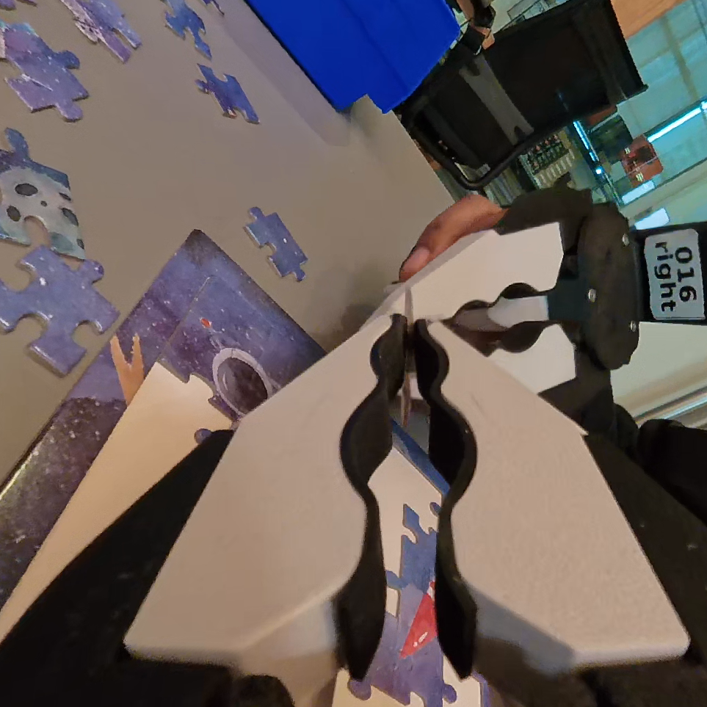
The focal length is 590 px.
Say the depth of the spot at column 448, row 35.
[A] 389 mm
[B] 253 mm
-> [A]
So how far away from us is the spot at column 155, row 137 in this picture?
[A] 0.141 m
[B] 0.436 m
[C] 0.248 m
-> [C]
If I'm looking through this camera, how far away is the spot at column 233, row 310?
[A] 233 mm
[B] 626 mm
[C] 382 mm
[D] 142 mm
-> [A]
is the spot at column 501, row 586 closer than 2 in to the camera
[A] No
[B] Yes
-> [A]
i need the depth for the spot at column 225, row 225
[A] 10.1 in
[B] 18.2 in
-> [A]
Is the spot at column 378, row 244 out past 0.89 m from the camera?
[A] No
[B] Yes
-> [A]
